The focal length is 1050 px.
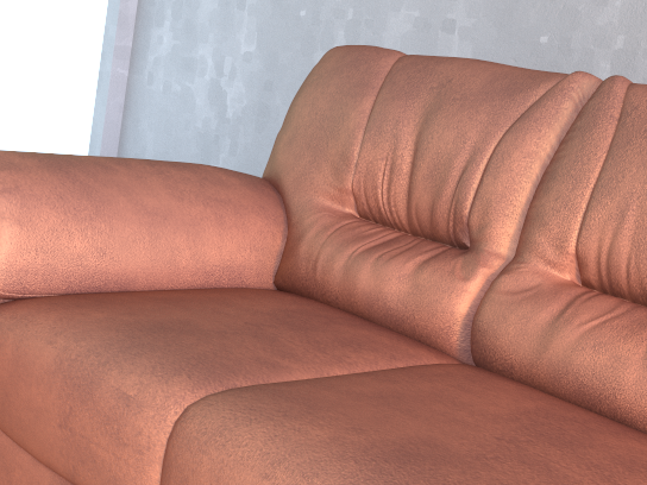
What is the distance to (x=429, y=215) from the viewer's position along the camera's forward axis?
6.62 feet

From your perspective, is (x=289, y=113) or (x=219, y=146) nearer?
(x=289, y=113)

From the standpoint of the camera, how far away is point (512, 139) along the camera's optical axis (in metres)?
1.91

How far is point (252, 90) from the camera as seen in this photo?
13.1ft

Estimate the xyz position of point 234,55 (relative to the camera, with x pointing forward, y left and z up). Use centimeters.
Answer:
(407, 34, 73)

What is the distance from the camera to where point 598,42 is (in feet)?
9.58

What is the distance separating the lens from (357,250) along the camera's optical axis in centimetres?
202

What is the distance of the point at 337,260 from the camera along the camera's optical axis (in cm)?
202

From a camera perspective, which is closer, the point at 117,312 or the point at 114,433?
the point at 114,433

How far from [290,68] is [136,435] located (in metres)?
2.55

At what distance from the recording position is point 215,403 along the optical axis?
55.8 inches

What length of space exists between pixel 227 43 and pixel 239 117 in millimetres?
307

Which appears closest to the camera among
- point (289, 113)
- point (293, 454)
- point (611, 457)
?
point (293, 454)

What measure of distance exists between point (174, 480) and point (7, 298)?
0.61 m

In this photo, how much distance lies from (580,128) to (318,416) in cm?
77

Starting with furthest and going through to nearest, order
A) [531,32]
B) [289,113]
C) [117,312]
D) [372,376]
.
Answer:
[531,32] > [289,113] > [117,312] > [372,376]

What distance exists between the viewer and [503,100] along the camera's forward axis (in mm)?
1981

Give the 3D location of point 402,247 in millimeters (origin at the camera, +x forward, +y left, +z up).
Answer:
(1996, -148, -10)

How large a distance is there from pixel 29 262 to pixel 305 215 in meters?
0.61

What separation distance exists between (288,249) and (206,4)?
2.28 metres

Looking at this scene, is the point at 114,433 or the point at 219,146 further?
the point at 219,146

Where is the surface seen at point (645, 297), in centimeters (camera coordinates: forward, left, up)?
(171, -51, -9)

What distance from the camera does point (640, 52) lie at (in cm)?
283
